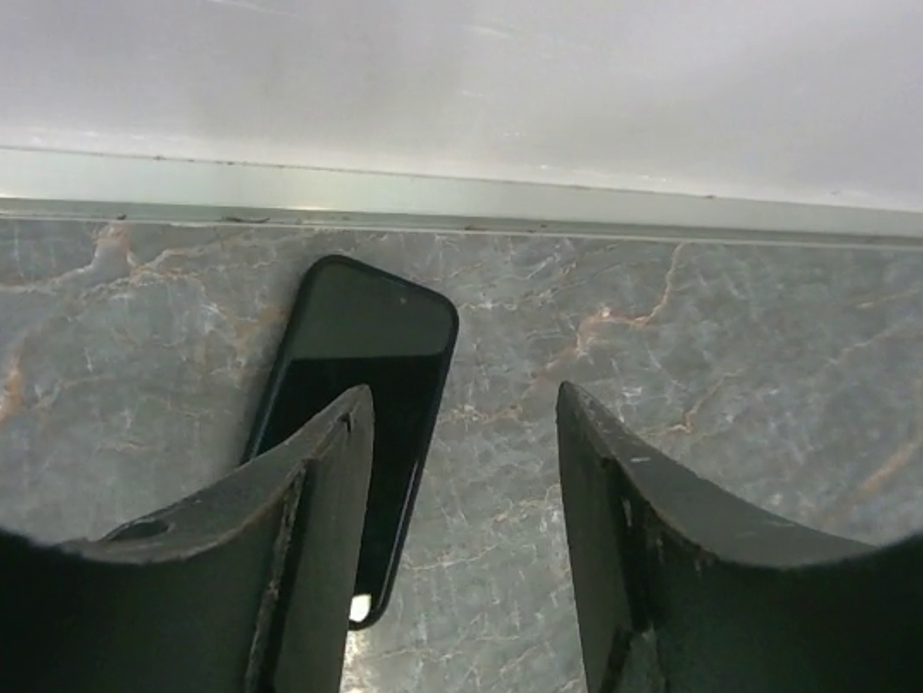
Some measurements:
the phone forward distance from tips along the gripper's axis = 10.9 cm
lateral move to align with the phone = left by 4.6 cm
